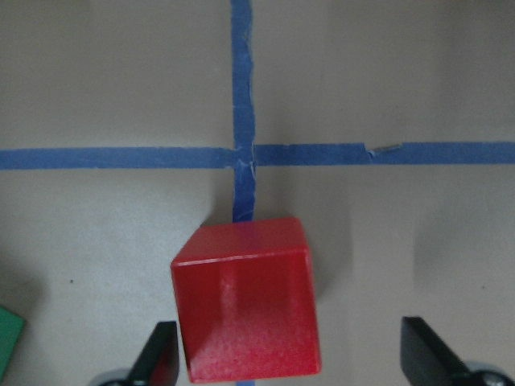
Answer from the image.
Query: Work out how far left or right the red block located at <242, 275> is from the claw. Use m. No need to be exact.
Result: left: 0.02 m
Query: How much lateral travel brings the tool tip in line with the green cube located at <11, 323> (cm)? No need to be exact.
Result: left: 14 cm
